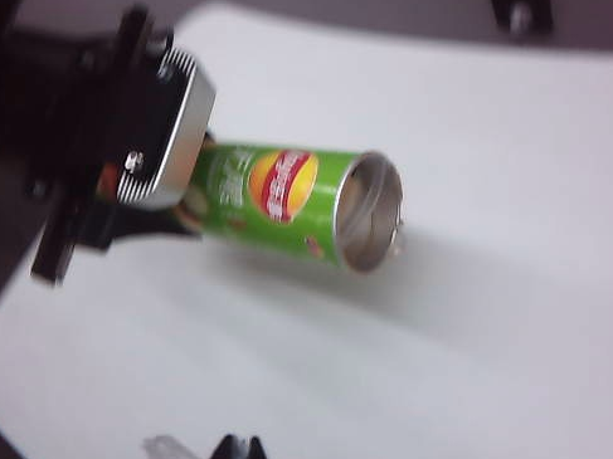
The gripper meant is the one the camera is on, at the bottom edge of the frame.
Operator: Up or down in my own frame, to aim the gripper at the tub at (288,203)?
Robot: down
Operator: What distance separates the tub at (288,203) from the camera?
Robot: 29.4 cm
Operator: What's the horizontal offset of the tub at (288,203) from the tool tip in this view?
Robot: right 0.2 cm
